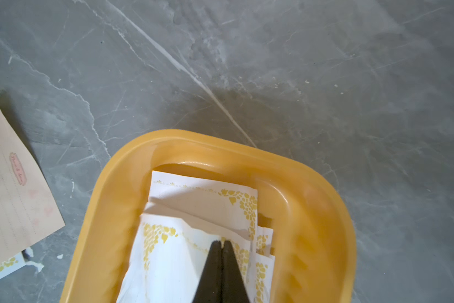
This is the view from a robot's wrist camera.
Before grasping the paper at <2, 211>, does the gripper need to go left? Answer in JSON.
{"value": true}
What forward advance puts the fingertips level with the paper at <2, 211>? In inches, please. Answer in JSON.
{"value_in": 2.8}
